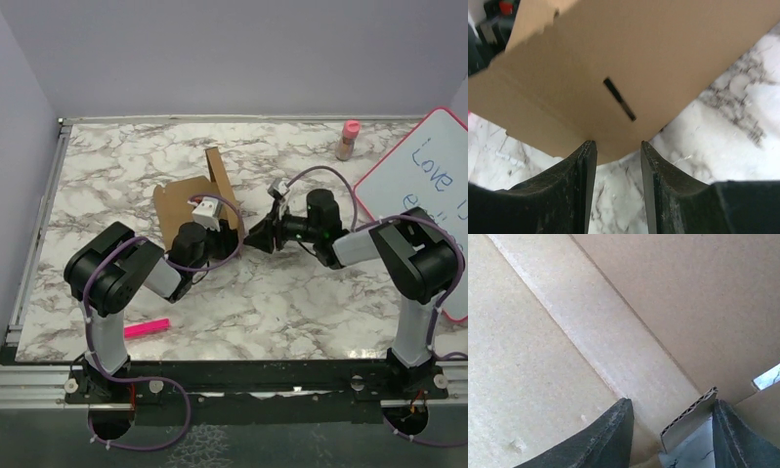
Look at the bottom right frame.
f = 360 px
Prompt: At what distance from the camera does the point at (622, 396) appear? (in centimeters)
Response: 15.6 cm from the camera.

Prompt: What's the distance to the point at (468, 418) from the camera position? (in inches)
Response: 5.7 in or so.

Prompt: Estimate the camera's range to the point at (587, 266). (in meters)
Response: I'd estimate 0.179 m.

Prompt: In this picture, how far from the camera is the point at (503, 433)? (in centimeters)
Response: 14.5 cm.

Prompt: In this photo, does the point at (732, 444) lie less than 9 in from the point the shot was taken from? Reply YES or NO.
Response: YES

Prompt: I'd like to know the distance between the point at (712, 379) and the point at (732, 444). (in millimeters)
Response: They're about 62 mm apart.

